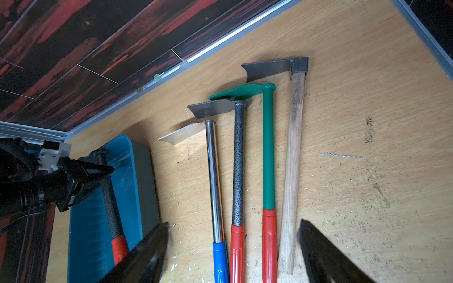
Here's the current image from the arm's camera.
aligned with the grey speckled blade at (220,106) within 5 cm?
Yes.
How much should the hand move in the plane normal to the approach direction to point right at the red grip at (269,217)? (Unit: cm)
The alignment correction needed for the red grip at (269,217) in gripper coordinates is 7.0 cm to the right and 14.9 cm down.
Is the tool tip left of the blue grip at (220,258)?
No.
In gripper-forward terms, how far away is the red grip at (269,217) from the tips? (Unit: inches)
Approximately 5.1 in.
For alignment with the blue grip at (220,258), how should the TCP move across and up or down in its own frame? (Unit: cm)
It's 1.7 cm to the left and 23.1 cm down.
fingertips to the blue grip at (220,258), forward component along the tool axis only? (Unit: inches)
4.4 in ahead.
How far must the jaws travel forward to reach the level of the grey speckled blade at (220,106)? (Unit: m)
0.284 m.
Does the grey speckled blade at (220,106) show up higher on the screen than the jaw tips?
Yes.
